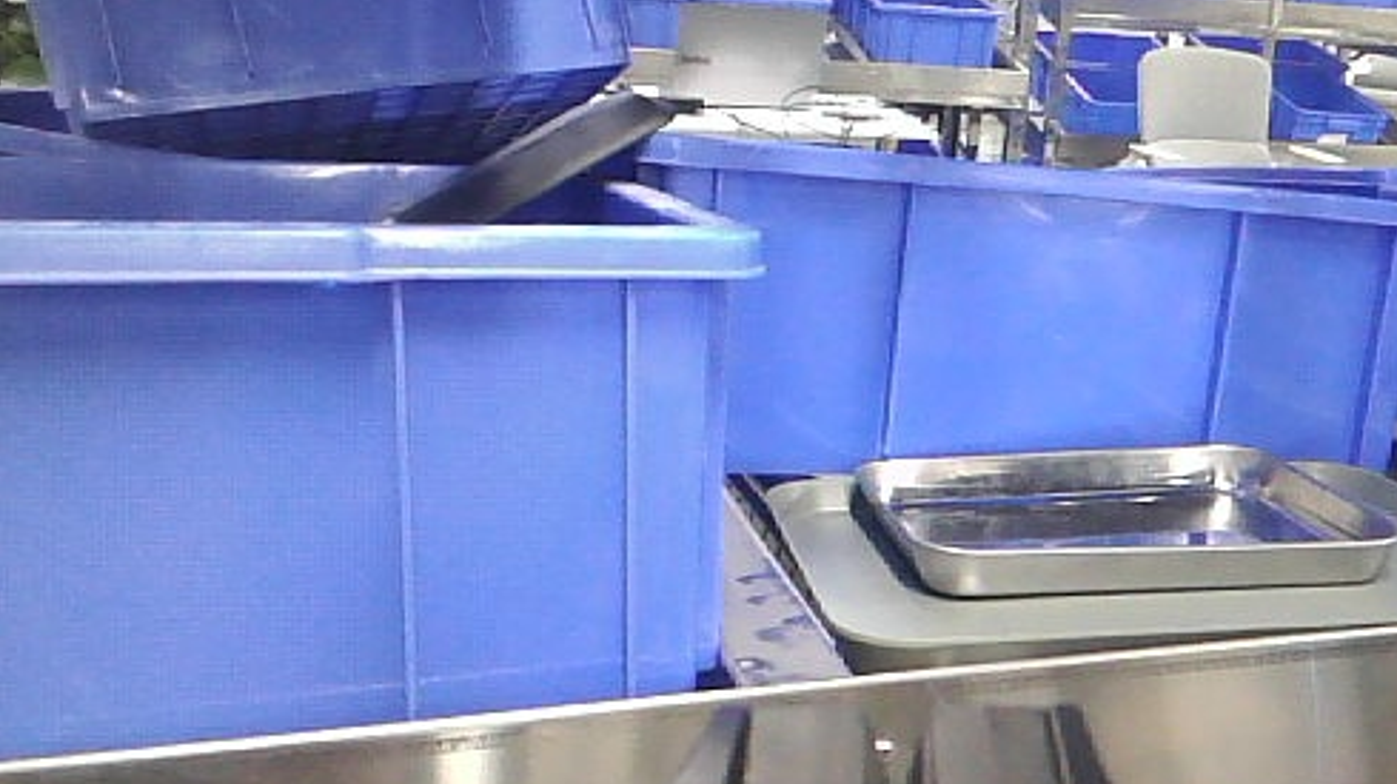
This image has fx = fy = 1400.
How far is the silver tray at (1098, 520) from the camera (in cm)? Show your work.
Real size ≈ 24.1 cm
Opposite edges: (883, 528), (1379, 510)
Size in the image = √((1379 − 883)² + (528 − 510)²) = 496 px
Depth = focal length × real size ÷ size in the image = 1400 × 24.1 ÷ 496 = 68.0 cm
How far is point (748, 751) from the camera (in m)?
0.107
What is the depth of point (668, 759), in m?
0.448
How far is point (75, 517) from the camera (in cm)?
39.8
